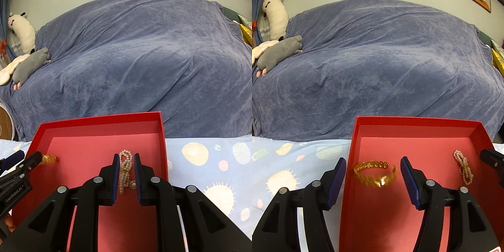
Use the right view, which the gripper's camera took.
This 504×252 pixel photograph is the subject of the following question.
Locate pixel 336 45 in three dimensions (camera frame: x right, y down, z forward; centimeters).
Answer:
(-29.4, -58.6, 69.2)

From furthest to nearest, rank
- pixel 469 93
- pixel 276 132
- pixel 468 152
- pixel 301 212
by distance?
pixel 276 132
pixel 469 93
pixel 468 152
pixel 301 212

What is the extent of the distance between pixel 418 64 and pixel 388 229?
0.604 metres

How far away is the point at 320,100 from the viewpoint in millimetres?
582

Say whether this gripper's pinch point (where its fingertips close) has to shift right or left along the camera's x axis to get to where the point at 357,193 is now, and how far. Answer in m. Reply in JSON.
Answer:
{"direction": "left", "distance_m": 0.022}

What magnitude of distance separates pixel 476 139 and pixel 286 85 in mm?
830

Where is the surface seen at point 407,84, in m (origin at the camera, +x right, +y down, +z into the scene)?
(0.138, -0.193, 0.525)

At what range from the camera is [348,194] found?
0.375 ft

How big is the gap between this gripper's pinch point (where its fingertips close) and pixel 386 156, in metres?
0.058

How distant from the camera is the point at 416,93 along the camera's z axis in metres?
0.544

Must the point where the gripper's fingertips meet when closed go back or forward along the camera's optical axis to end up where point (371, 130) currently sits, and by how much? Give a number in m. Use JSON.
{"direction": "forward", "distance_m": 0.065}

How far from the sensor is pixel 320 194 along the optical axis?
0.063 metres

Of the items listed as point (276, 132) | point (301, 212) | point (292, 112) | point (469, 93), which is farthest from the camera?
point (276, 132)

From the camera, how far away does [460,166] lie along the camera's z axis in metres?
0.167

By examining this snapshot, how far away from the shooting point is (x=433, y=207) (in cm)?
5.0

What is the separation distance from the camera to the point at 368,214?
0.412ft

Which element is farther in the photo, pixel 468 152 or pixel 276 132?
pixel 276 132

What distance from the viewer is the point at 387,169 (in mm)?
170

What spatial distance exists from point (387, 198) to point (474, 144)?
0.669ft

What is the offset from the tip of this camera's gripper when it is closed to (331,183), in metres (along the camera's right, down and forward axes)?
(-0.028, 0.001, -0.056)

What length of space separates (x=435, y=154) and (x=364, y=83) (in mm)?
450

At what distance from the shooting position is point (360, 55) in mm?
522

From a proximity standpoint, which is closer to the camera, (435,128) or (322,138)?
(435,128)

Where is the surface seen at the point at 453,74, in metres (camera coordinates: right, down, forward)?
(0.397, -0.271, 0.503)

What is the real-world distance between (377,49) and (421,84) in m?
0.318

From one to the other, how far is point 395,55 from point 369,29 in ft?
1.254
